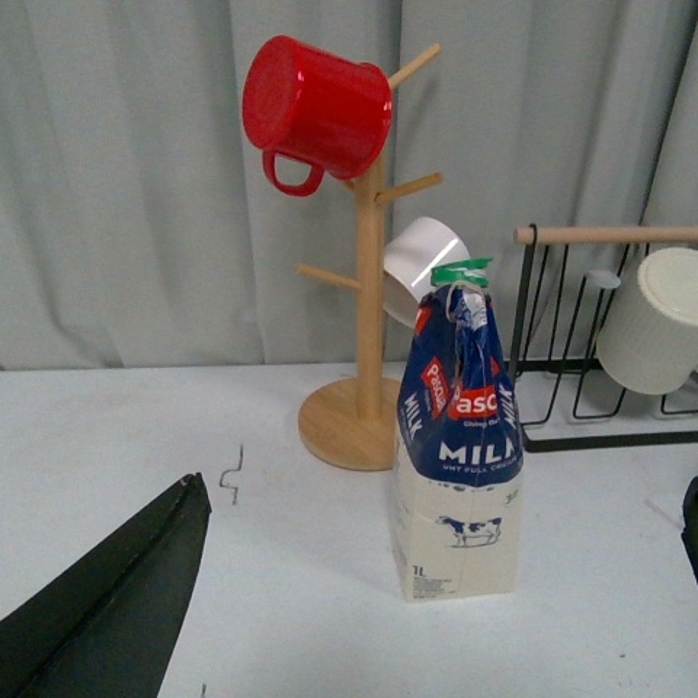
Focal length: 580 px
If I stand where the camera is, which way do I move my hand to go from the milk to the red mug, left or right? Left
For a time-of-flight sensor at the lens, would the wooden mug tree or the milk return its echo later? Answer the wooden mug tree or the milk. The wooden mug tree
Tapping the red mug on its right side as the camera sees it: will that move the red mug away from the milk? Yes
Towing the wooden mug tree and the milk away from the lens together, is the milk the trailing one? Yes
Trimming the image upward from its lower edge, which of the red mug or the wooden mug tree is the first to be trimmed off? The wooden mug tree
